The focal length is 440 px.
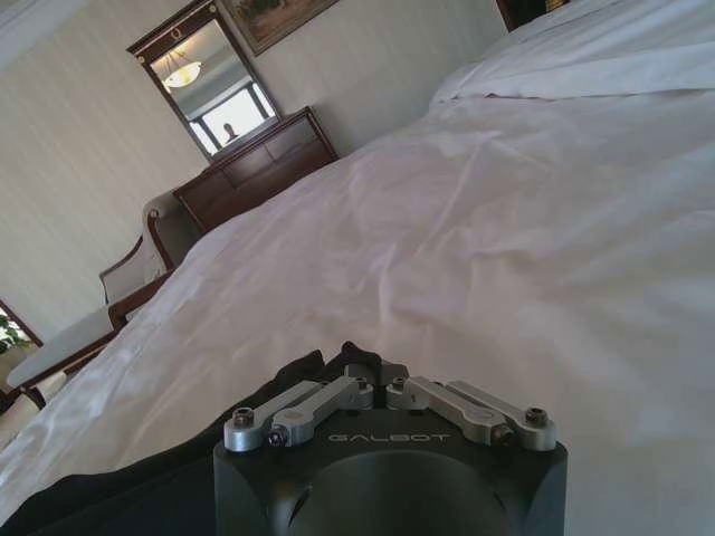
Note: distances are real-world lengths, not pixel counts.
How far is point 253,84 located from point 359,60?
824 millimetres

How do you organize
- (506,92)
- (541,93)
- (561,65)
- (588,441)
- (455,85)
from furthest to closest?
(455,85)
(506,92)
(541,93)
(561,65)
(588,441)

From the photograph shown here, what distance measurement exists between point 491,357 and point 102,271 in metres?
4.224

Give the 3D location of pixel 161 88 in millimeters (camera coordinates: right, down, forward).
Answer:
(-1444, -1387, 3288)

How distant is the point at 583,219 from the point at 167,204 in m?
3.091

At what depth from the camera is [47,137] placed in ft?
11.249

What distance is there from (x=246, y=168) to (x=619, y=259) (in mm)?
3054

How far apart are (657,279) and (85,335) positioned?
373.9 cm

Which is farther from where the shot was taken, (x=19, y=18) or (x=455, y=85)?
(x=19, y=18)

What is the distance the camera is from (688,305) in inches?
8.84

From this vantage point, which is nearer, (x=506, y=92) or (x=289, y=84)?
(x=506, y=92)

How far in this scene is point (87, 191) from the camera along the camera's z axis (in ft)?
11.775

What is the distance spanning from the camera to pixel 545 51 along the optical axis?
0.730m

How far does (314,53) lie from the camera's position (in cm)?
327.8

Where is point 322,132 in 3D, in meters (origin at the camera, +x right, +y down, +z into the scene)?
(-0.210, -0.971, 3.043)

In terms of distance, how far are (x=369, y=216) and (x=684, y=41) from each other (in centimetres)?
43.3

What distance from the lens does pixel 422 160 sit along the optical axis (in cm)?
81.0

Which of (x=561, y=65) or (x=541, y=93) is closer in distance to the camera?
(x=561, y=65)

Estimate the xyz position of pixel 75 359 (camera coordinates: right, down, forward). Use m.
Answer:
(-2.118, 0.667, 3.324)

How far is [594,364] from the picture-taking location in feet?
0.752

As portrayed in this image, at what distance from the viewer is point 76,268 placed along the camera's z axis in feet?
12.517

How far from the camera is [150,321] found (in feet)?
3.078

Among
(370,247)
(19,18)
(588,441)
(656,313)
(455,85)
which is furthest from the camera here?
(19,18)
